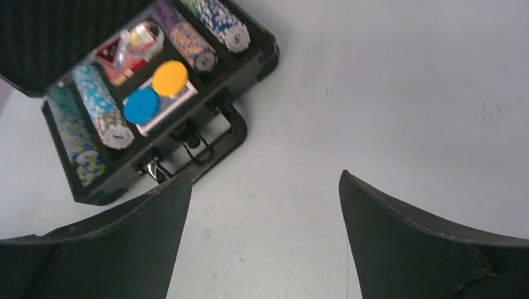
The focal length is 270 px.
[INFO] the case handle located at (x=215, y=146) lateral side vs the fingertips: left
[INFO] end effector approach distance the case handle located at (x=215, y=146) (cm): 14.1
